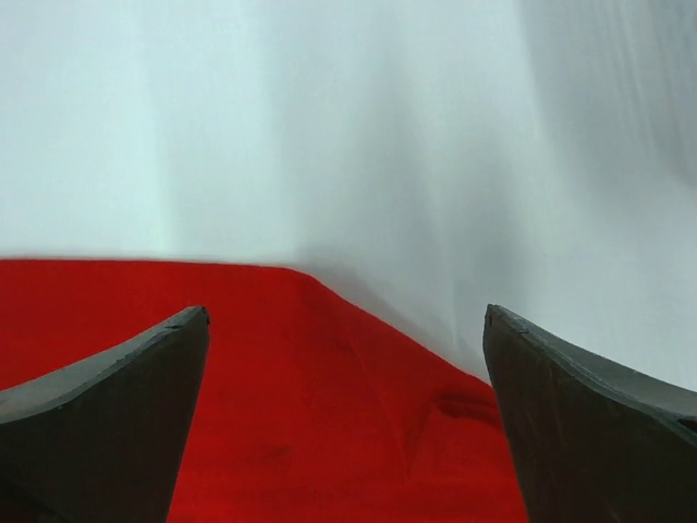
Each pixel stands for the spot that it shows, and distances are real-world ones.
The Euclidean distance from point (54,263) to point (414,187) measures 178 millimeters.
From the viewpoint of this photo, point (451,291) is 199 millimeters away.
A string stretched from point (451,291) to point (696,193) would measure 104 millimeters.
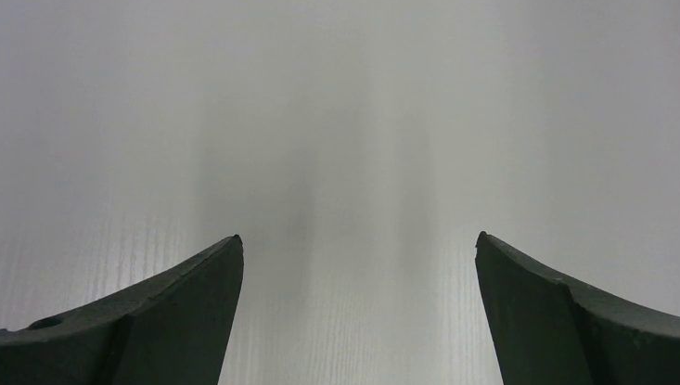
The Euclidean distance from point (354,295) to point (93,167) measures 169 millimeters.
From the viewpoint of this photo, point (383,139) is 282 millimeters away.
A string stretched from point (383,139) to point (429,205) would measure 57 millimeters.
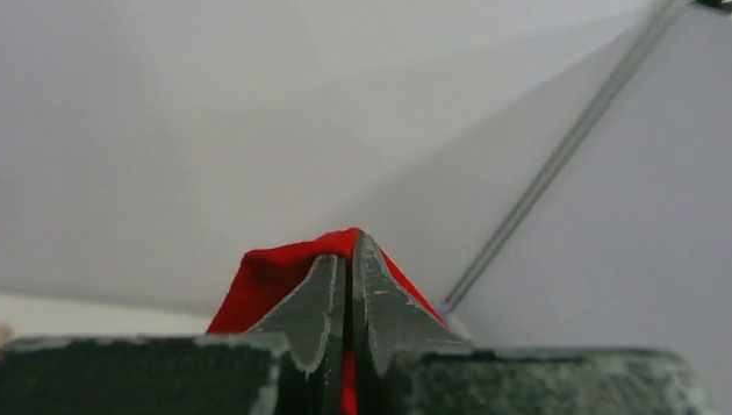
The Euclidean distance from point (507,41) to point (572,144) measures 323 millimeters.
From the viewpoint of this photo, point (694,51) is 924 millimeters away.
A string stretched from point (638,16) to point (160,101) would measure 885 millimeters.
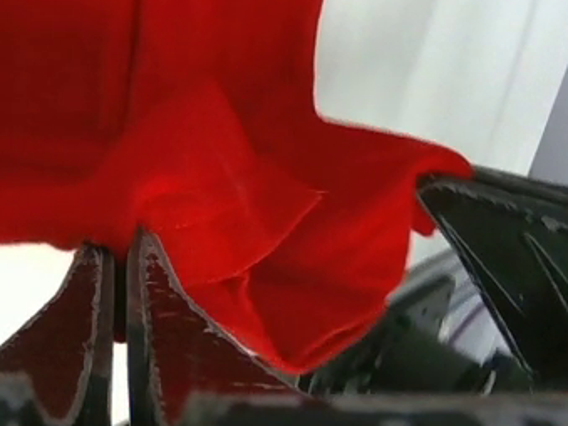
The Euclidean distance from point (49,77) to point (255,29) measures 100 millimeters.
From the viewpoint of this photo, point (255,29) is 289 millimeters away.
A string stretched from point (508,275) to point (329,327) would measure 76 millimeters.
